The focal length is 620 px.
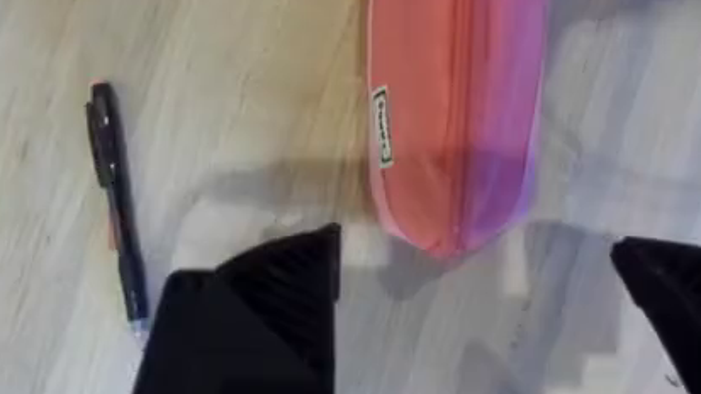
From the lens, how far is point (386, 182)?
29.4 cm

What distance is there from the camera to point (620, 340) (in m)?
0.322

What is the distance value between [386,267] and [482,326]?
0.194 ft

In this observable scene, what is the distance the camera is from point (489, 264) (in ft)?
1.071

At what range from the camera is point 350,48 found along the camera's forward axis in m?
0.338

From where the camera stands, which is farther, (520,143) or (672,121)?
(672,121)

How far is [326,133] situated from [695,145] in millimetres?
194

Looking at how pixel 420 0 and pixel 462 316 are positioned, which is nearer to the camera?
pixel 420 0

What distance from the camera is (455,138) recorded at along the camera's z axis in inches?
9.35

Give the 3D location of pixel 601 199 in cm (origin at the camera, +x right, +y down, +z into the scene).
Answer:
(13.2, 0.1, 32.8)

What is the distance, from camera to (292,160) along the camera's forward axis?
333 mm

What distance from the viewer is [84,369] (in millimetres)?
327

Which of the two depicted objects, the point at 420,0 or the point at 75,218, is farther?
the point at 75,218

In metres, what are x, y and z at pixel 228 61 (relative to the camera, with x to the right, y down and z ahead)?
(-0.067, -0.074, 0.338)

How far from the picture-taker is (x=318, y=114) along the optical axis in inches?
13.19

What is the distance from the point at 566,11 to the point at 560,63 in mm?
29

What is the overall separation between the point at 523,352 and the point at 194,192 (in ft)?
0.636

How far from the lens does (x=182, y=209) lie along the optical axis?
13.09 inches

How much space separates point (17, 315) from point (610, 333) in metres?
0.315

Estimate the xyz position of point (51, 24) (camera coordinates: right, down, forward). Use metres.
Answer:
(-0.166, -0.096, 0.343)

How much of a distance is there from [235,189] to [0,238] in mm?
131
